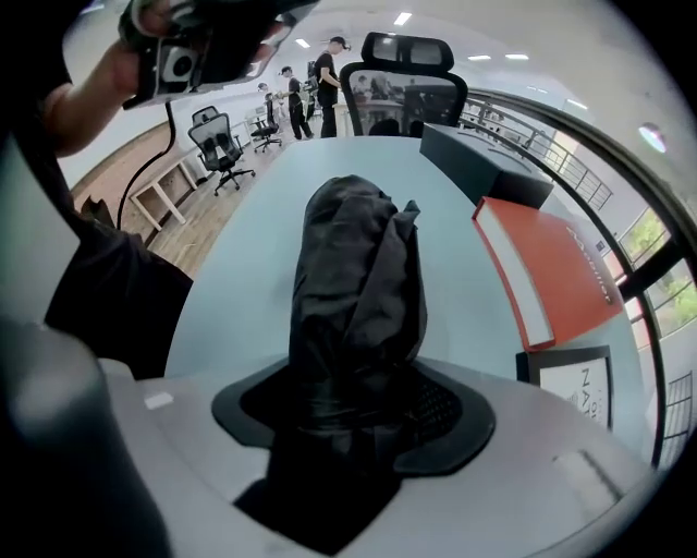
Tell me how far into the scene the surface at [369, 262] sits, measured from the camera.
Approx. 3.8 inches
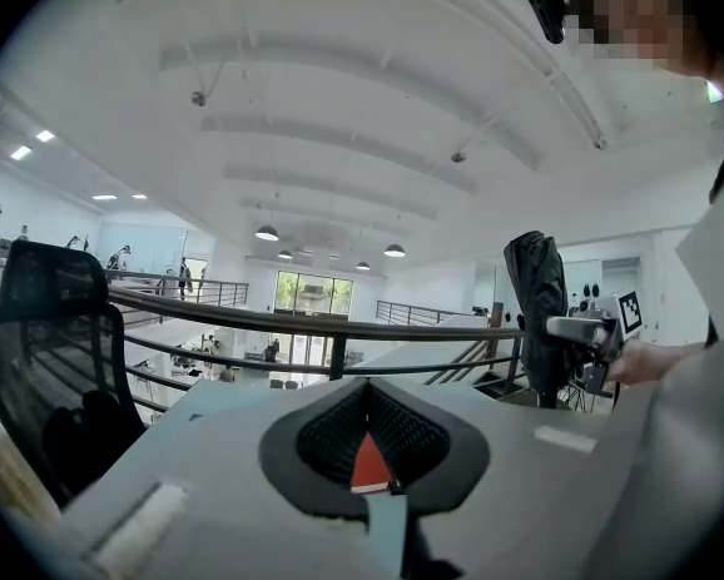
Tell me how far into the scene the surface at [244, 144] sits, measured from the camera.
Approx. 107.0 inches
